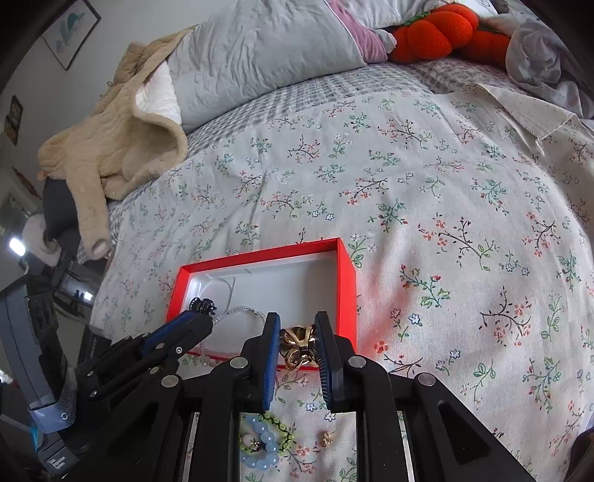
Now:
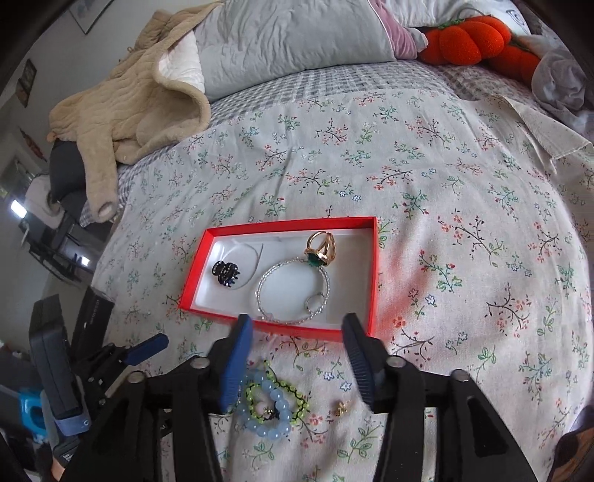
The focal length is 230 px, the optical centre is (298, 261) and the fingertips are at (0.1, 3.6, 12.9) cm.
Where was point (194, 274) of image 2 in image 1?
[173, 312]
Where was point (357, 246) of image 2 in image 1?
[325, 271]
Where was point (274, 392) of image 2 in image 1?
[258, 425]
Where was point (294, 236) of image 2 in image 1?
[263, 266]
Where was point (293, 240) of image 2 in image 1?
[263, 270]
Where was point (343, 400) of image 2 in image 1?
[328, 431]
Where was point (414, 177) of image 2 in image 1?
[389, 185]
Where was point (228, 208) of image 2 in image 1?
[207, 240]
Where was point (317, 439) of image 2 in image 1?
[307, 469]
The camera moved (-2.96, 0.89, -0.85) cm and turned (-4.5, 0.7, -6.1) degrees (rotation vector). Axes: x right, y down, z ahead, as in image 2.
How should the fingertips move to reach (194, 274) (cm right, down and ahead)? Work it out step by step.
In image 1: (173, 312)
Lens distortion: too large to triangulate
Depth by eye ≈ 22.0 cm
Right of the camera ≈ -10.7 cm
Down from the camera ≈ 1.4 cm
From the fingertips = (right, down, depth) - fingertips = (-10.7, 1.4, 22.0) - (0.1, 3.6, 12.9) = (-10.8, -2.2, 9.1) cm
Between the fingers? no
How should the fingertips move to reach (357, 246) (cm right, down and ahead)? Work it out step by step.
In image 1: (325, 271)
Lens distortion: small
Corrected for the turn = (325, 271) rotated by (4.5, -0.7, 6.1) degrees = (322, 256)
Shift in x = 322 - 357 = -35 px
Pixels from centre = 322 - 298 = 24 px
Depth = (focal length × move right - pixels from centre × move ahead) / shift = (230 × (-2.96) - 24 × (-0.85)) / (-35) = (-680.8 - (-20.4)) / (-35) = -660.4 / (-35) = 18.9 cm
Right of the camera ≈ 5.0 cm
Down from the camera ≈ -1.2 cm
From the fingertips = (right, down, depth) - fingertips = (5.0, -1.2, 18.9) - (0.1, 3.6, 12.9) = (4.9, -4.8, 6.0) cm
Between the fingers? no
